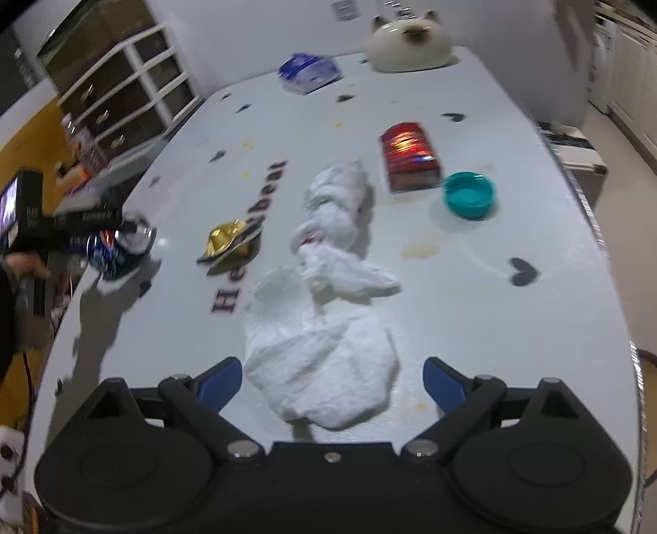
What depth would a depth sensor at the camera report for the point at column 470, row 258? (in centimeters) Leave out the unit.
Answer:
23.1
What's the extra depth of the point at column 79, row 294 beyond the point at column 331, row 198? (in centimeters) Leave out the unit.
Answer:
12.8
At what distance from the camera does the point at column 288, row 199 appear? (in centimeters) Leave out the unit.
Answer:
32.8
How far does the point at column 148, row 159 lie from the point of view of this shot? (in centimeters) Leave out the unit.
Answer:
58.8
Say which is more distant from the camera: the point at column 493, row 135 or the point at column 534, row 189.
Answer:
point at column 493, row 135
